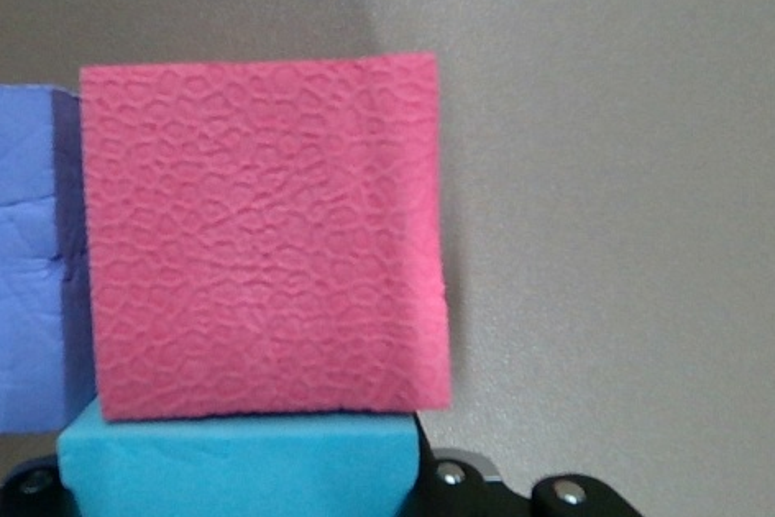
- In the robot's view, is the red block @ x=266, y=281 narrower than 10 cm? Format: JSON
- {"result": true}
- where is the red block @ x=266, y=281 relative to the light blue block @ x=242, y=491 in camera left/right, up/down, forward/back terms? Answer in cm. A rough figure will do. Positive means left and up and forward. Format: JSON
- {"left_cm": 0, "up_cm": 3, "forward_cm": 1}
